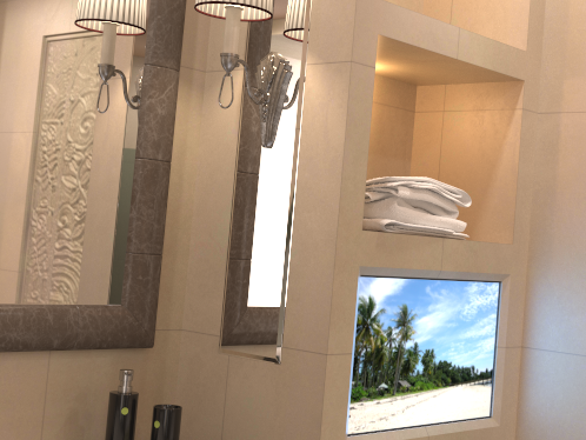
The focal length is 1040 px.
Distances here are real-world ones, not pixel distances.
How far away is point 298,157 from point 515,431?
3.32 ft

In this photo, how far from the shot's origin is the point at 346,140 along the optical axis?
2277mm

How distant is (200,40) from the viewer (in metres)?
2.61

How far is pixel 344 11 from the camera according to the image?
7.56 ft

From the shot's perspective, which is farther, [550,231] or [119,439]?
[550,231]

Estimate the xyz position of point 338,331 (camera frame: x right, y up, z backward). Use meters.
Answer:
(0.10, -0.24, -2.29)

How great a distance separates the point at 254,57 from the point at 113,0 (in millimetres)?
344

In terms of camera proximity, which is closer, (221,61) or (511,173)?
(221,61)

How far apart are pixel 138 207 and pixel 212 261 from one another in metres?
0.22

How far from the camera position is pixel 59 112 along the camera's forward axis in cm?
233

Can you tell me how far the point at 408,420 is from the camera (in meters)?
2.50

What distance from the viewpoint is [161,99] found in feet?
8.18

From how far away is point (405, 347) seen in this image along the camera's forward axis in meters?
2.48

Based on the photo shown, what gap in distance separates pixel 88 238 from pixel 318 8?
2.39 feet

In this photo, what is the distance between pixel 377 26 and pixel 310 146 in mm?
310

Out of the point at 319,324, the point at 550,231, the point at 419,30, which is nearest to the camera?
the point at 319,324

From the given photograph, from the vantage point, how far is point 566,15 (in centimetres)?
276

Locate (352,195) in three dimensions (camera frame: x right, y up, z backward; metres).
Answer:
(0.13, 0.05, -2.30)

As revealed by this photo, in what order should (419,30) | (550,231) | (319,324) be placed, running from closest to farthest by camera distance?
(319,324), (419,30), (550,231)

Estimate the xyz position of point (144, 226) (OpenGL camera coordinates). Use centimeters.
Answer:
(-34, -1, -248)

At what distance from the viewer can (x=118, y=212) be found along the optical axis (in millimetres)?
2450

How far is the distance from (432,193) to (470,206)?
364mm

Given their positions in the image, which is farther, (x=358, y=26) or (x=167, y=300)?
(x=167, y=300)
